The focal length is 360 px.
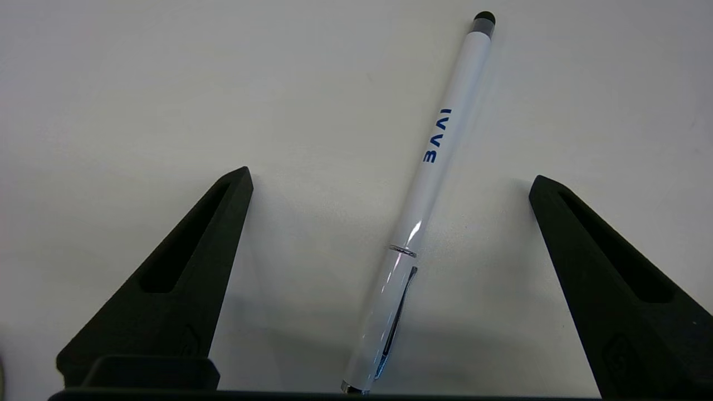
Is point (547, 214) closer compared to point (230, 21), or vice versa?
point (547, 214)

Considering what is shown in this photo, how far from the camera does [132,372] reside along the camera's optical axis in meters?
0.06

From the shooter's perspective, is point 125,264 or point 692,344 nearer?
point 692,344

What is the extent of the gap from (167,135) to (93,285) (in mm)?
64

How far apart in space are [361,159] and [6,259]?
0.14 meters

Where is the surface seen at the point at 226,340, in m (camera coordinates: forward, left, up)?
(0.136, 0.049, -0.053)

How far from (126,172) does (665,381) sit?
0.17 m

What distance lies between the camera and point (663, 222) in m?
0.14

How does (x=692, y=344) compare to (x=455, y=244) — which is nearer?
(x=692, y=344)

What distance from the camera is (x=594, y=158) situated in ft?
0.48

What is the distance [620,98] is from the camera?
0.15 meters

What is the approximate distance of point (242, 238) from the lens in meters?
0.14

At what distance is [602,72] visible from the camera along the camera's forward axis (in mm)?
151

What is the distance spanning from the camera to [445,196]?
144 mm

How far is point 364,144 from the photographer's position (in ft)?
0.48

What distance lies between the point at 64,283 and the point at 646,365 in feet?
0.60

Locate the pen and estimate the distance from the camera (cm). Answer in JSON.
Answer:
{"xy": [431, 167], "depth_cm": 13.6}

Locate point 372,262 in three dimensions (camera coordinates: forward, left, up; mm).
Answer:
(139, -6, -24)
